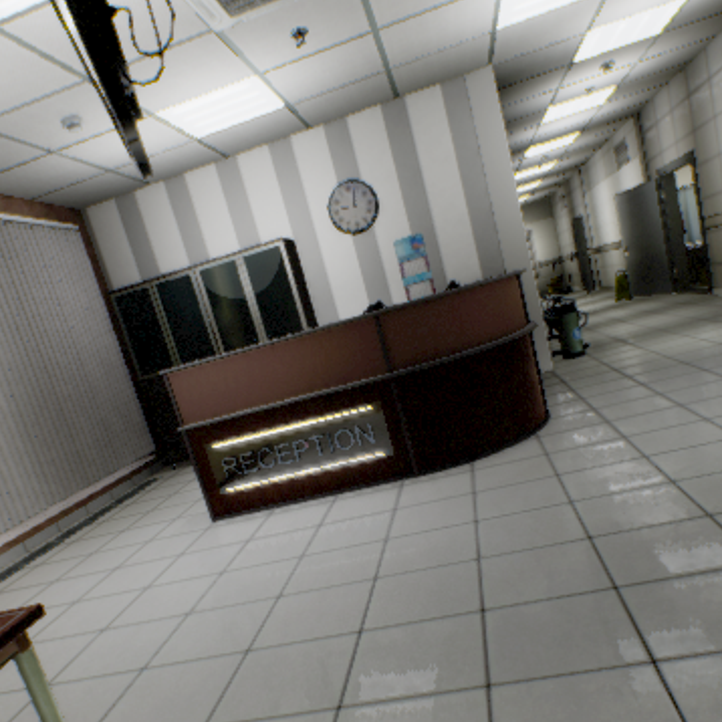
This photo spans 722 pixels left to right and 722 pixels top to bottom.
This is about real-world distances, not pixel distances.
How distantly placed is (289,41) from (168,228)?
3407mm

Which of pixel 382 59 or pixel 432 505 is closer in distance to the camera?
pixel 432 505

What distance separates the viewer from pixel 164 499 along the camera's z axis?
20.4 feet

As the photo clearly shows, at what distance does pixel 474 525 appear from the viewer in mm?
3330

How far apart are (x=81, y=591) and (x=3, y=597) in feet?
2.65

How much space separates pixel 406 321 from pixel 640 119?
1033 centimetres

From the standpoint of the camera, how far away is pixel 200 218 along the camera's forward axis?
806cm

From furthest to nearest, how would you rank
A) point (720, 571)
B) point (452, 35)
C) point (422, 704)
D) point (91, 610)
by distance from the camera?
point (452, 35) > point (91, 610) > point (720, 571) > point (422, 704)

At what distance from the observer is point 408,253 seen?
774 cm

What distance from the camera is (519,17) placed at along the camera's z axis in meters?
6.28

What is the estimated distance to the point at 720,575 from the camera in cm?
221

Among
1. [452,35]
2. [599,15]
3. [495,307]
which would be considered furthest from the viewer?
[599,15]

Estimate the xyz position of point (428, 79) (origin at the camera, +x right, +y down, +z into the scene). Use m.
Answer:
(0.69, -2.81, 7.25)

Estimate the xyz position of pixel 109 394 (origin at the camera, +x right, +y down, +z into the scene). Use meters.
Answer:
(-2.87, 0.43, 7.38)

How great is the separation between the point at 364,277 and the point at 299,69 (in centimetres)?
247

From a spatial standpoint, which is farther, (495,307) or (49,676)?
(495,307)

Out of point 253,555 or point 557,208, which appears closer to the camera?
point 253,555

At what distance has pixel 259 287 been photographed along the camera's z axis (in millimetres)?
7477

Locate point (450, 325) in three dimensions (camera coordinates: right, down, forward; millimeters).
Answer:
(612, -204, 4522)

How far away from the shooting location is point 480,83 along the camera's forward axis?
24.4ft

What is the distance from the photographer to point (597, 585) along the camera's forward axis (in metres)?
2.36

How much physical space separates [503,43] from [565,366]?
3351 mm

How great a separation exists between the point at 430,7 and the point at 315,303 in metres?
3.37
